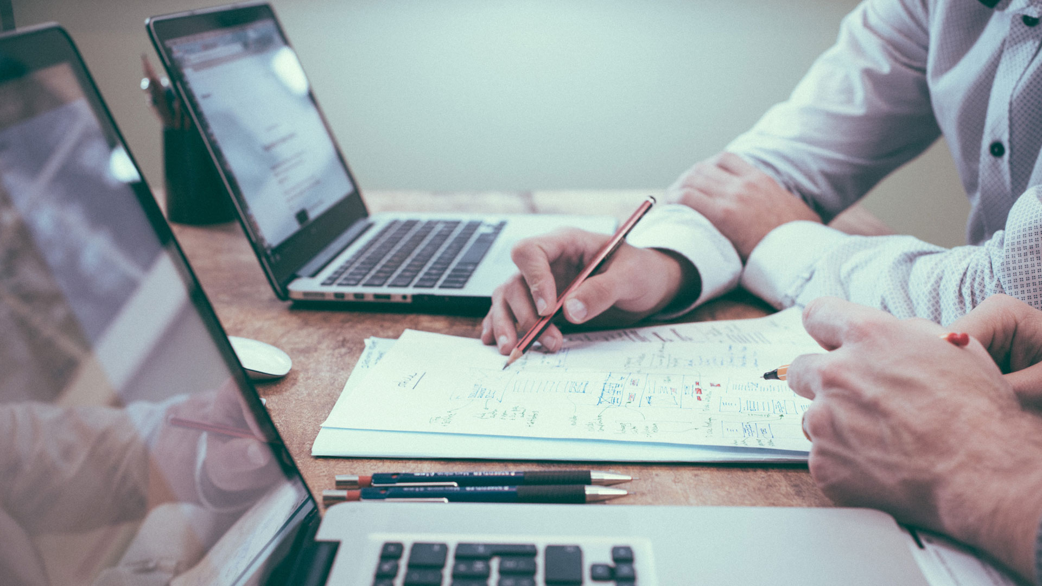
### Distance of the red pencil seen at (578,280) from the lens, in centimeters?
It's 46.2 cm away.

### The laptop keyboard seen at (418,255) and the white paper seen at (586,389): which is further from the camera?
The laptop keyboard, it's more distant.

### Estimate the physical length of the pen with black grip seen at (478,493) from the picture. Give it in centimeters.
close to 13.5 cm

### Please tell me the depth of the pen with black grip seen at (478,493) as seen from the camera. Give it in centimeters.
32.6 cm.

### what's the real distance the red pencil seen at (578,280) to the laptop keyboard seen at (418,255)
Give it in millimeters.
About 172 mm, straight-line.

